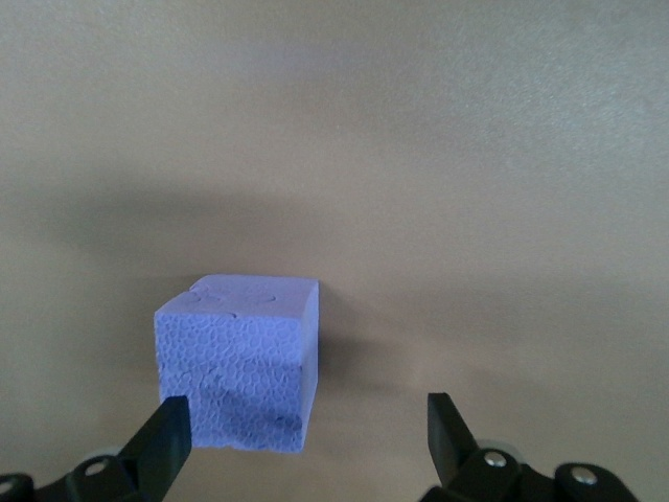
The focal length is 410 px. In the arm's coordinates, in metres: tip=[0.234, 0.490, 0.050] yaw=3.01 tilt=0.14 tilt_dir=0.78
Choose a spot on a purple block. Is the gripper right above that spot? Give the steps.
Purple block: at (238, 377)
Going straight down, the gripper lands at: (310, 399)
Error right in the picture ≈ -0.024 m
Error up in the picture ≈ 0.016 m
Picture right, in the arm's axes = (cos(yaw), sin(yaw)) = (cos(3.01), sin(3.01)) = (-0.991, 0.131)
Picture up, in the arm's axes = (-sin(yaw), cos(yaw)) = (-0.131, -0.991)
Move = error right * picture right + error up * picture up = -0.024 * (-0.991, 0.131) + 0.016 * (-0.131, -0.991) = (0.022, -0.019) m
New position = tip + move = (0.234, 0.490) + (0.022, -0.019) = (0.256, 0.471) m
Length of the move = sqrt(0.022^2 + (-0.019)^2) = 0.029 m
Lined up (within 0.02 m)? 0.029 >= 0.02, so no
